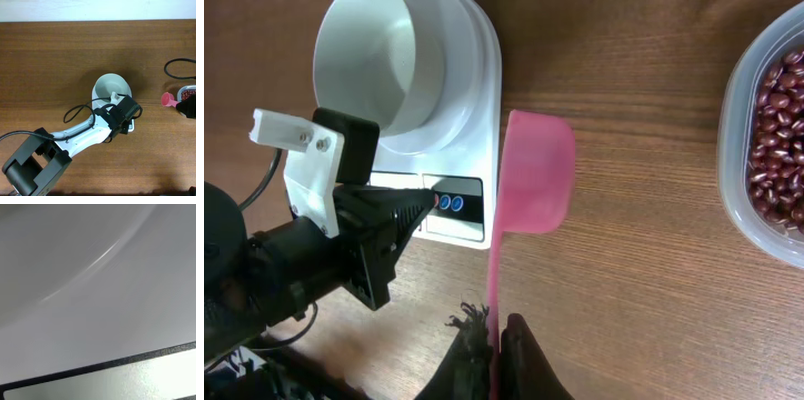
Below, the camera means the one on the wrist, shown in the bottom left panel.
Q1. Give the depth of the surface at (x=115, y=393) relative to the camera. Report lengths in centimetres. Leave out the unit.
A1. 9.5

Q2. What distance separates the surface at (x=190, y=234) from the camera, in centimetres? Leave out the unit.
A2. 9.6

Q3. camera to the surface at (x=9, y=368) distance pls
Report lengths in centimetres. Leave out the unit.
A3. 8.8

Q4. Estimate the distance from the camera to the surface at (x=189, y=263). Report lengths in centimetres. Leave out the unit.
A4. 9.6

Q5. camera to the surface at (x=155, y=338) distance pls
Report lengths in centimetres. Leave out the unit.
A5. 9.5

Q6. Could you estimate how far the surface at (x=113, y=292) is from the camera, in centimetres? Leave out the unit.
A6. 9.2

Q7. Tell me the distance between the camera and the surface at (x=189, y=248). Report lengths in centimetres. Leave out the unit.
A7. 9.6

